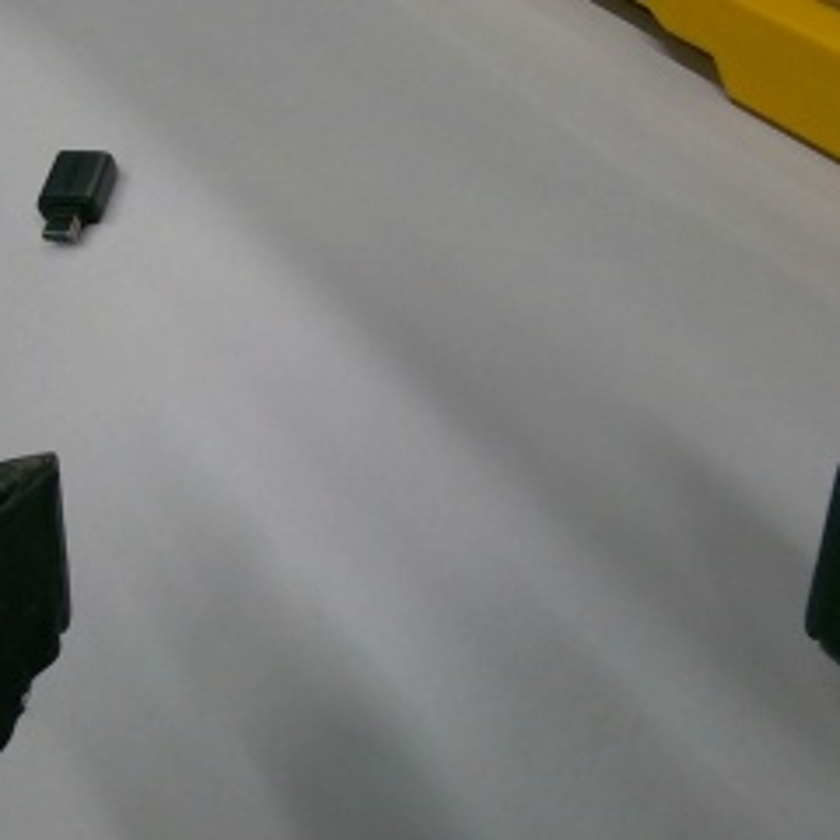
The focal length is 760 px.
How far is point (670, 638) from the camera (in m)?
0.131
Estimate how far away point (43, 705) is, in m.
0.128
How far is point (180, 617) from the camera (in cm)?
13.5
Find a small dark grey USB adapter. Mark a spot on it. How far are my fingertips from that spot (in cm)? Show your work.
Where the fingertips would meet: at (419, 464), depth ≈ 11.2 cm
Small dark grey USB adapter: at (85, 169), depth ≈ 18.7 cm
Ahead = object depth - fingertip depth = 18.7 - 11.2 = 7.5 cm
Right of the fingertips ≈ -7.6 cm
Down from the fingertips ≈ -6.8 cm
Total distance = √(ahead² + right² + down²) = √(7.5² + (-7.6)² + (-6.8)²) = 12.7 cm
